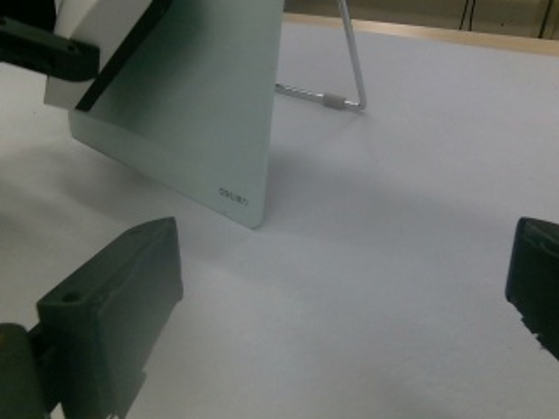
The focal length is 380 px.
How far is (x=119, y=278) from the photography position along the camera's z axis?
69 millimetres

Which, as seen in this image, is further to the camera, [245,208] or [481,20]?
[481,20]

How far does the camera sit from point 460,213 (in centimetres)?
20.2

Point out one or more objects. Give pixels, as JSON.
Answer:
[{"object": "wire stand", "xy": [355, 67]}]

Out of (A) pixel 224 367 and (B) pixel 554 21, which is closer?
(A) pixel 224 367

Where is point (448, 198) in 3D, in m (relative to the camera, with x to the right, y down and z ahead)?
(0.098, -0.007, 0.212)

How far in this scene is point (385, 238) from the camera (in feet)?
0.640

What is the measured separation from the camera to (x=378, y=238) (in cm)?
19.6

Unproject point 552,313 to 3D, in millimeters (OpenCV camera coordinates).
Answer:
(59, 22, 76)

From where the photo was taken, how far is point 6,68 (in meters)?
0.489

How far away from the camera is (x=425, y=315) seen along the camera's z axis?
158 millimetres

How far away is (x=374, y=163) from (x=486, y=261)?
97 millimetres

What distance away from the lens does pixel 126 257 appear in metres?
0.075

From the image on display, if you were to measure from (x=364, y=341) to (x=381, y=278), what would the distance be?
3.4cm

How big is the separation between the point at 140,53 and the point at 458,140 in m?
0.213

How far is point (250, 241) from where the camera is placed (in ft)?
0.676

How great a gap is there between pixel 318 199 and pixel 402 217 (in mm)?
50

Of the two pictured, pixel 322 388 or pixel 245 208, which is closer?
pixel 322 388
